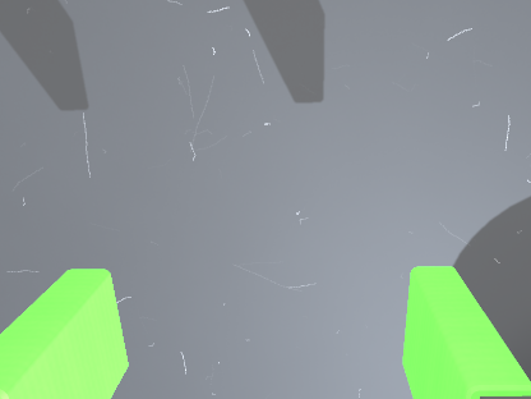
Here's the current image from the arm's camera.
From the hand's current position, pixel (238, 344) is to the left.
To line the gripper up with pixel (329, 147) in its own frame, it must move 1.0in up.
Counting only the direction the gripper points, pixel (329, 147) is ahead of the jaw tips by 2.3in.
